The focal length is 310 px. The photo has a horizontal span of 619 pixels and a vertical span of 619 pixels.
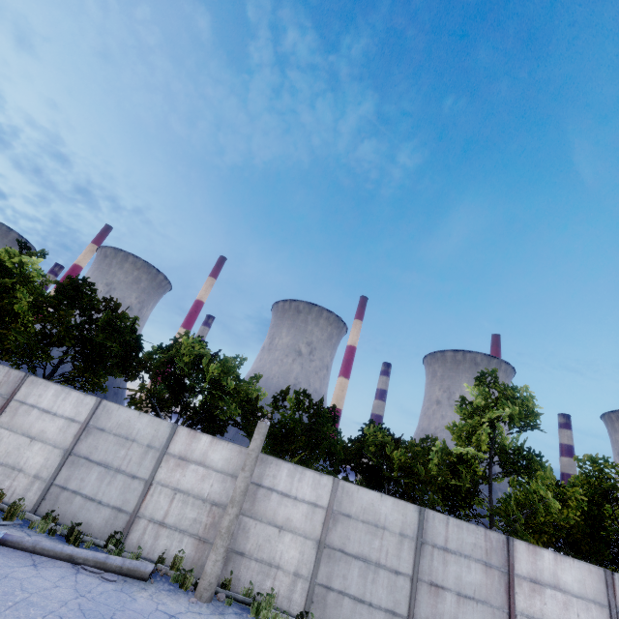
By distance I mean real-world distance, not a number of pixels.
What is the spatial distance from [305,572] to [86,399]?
9.39m

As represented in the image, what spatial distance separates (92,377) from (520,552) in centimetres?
2223

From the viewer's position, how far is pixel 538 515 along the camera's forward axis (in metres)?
11.0

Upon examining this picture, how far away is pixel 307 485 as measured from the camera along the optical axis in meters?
10.3

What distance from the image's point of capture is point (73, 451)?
34.5 feet

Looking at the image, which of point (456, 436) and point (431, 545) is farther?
point (456, 436)

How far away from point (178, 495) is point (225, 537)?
2393 millimetres

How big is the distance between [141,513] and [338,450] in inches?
300

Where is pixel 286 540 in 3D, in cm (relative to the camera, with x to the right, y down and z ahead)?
(-70, 715, 959)

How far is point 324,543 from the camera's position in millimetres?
9547

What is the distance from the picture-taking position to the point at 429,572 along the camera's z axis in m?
9.45

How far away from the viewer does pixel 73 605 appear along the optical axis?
247 inches

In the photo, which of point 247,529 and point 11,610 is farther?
point 247,529

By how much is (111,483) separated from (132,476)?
24.9 inches

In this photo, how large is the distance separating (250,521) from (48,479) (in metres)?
6.77

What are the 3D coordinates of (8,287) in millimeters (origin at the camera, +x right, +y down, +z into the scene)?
(-16701, -1206, 17156)

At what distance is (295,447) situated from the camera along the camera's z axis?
12828mm

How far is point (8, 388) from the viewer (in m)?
11.4

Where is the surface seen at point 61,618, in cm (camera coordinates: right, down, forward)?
(-467, 582, 582)

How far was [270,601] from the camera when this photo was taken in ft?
28.2

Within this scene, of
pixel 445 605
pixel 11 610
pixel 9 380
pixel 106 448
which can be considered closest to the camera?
pixel 11 610

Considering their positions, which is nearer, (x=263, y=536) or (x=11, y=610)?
(x=11, y=610)

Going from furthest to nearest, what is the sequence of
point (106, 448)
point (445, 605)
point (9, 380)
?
point (9, 380) > point (106, 448) > point (445, 605)
